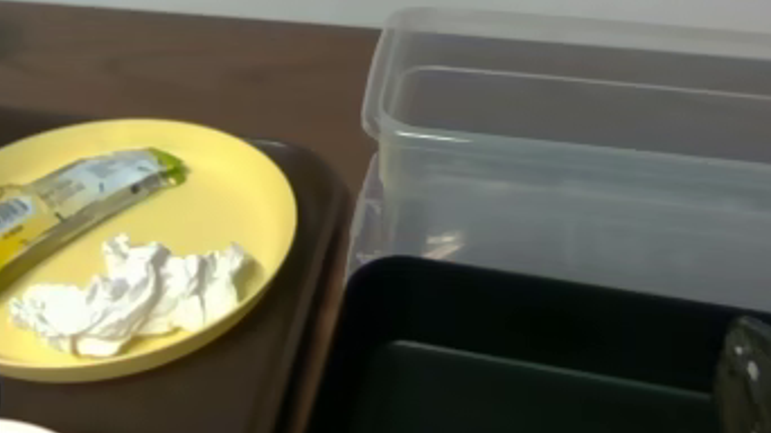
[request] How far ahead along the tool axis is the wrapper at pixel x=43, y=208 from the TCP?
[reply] ~9.0 in.
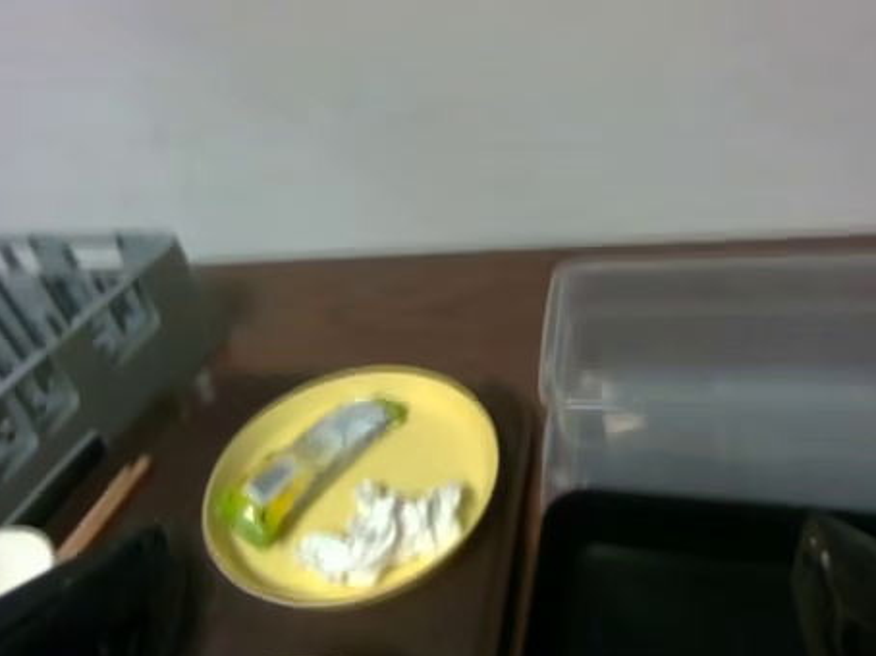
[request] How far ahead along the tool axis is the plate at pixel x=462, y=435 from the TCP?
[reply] ~11.3 in.
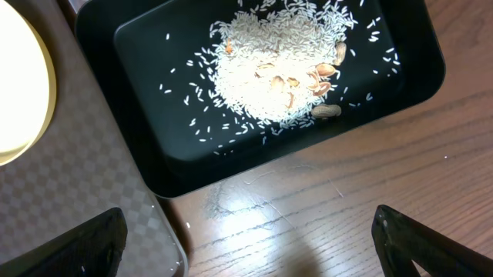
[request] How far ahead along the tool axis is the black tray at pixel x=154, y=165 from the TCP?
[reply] ~5.6 in.
